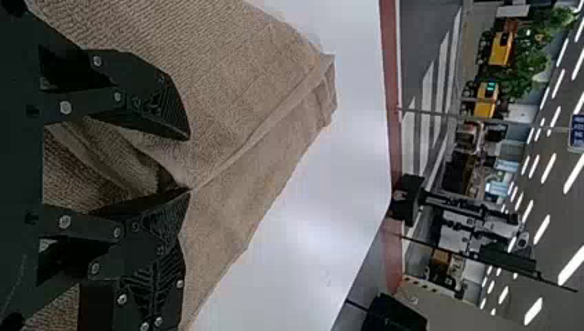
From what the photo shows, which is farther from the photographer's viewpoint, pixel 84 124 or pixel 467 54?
pixel 467 54

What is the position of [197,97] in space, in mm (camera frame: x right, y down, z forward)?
(-69, -49, 218)

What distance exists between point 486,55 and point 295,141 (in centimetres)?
988.7

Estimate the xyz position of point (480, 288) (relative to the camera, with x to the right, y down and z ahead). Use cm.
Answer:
(450.9, 299.3, 708.5)

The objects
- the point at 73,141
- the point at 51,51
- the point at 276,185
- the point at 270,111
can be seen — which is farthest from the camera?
the point at 276,185

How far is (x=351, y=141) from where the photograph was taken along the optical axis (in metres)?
0.503

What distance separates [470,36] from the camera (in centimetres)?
667.6

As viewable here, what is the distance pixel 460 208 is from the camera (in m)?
3.685

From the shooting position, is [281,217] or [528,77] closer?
[281,217]

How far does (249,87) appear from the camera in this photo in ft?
0.814

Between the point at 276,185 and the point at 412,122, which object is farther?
the point at 412,122

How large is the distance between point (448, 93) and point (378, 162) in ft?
20.548

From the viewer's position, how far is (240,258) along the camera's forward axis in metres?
0.325

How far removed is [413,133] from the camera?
440.9 centimetres

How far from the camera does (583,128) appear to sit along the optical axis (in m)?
2.462

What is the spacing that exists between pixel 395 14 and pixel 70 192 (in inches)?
127.61

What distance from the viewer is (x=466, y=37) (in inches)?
246.91

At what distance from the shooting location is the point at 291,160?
345mm

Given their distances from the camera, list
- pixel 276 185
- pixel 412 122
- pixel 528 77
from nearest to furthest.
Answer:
1. pixel 276 185
2. pixel 412 122
3. pixel 528 77

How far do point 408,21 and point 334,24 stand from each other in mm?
3351

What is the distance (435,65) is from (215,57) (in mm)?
5188

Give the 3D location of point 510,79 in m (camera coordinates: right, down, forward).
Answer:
(6.075, -2.364, 8.218)

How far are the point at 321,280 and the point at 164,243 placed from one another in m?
0.420
